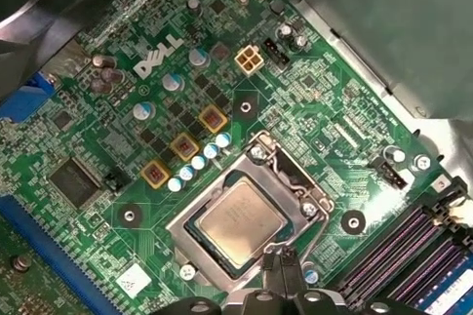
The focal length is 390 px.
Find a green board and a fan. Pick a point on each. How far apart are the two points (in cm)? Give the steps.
Green board: pixel (316, 106), depth ≈ 18.5 cm
Fan: pixel (38, 12), depth ≈ 12.9 cm
Difference in the image plane ≈ 10.7 cm
Depth difference = 18.5 - 12.9 = 5.6 cm
Total distance = √(difference in the image plane² + depth difference²) = √(10.7² + 5.6²) = 12.1 cm
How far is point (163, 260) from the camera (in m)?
0.18
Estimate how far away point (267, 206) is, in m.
0.18
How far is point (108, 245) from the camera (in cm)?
18.2
